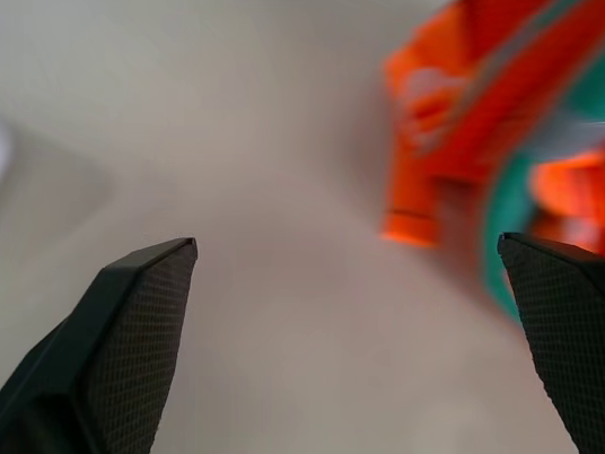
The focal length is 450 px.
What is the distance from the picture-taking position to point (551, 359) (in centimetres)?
8.1

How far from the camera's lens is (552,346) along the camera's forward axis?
0.081 metres

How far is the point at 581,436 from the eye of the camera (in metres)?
0.073

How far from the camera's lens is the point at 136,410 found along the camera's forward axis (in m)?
0.071

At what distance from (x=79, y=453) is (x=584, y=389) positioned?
0.077 m

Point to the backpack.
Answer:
(524, 112)

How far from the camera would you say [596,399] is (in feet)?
0.225

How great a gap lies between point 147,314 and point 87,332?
1.3 centimetres

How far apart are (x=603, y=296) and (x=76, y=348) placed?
77 mm

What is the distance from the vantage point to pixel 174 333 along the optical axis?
9.0 cm

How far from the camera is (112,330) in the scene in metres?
0.064

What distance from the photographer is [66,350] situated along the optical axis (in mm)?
61

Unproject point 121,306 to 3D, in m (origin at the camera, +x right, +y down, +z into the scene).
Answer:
(-0.027, 0.012, 0.067)

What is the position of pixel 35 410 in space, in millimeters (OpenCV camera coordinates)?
(-33, 23, 57)
